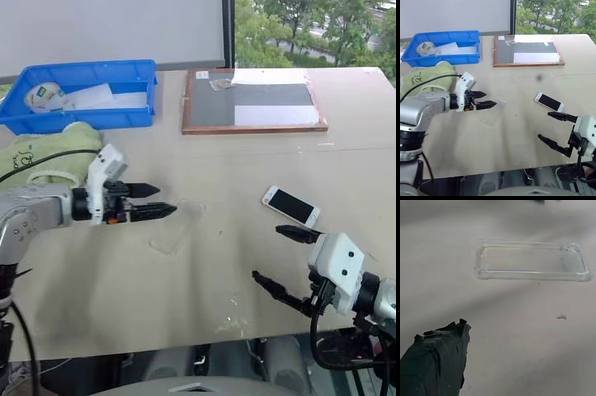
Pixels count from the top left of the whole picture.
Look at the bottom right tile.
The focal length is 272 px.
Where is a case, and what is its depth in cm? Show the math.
Pixel: (531, 261)
Opposite edges: (476, 259), (585, 262)
Apparent size = √((585 - 476)² + (262 - 259)²) = 109 px
True size ≈ 11.7 cm
Distance from the camera = focal length × true size / apparent size = 272 × 11.7 / 109 = 29.2 cm
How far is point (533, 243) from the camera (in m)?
0.311
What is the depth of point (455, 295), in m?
0.246
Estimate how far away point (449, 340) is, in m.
0.081
